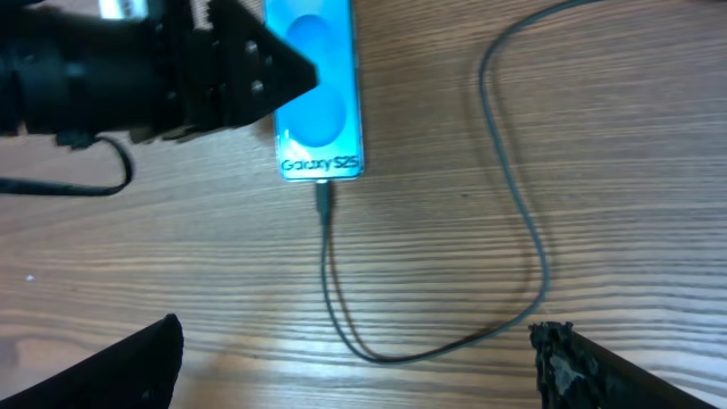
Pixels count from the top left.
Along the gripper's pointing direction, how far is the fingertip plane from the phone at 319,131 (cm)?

19.3 centimetres in the pointing direction.

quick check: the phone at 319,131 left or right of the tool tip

It's left for the phone at 319,131.

